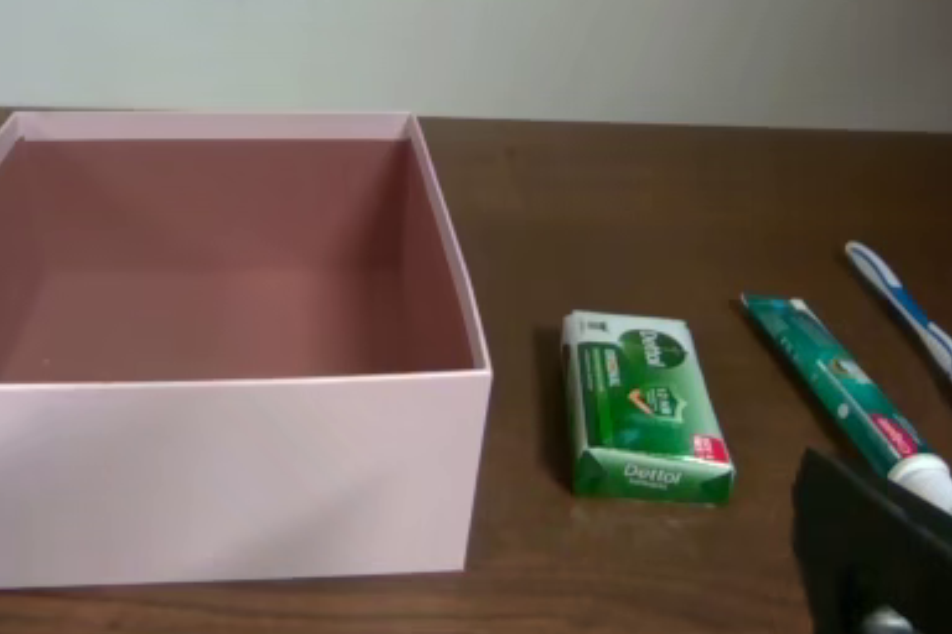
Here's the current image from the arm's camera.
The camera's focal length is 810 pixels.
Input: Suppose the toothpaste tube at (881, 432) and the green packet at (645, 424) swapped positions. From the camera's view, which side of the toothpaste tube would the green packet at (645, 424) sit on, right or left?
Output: right
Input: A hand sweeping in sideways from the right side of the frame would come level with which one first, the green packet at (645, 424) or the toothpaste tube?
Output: the toothpaste tube
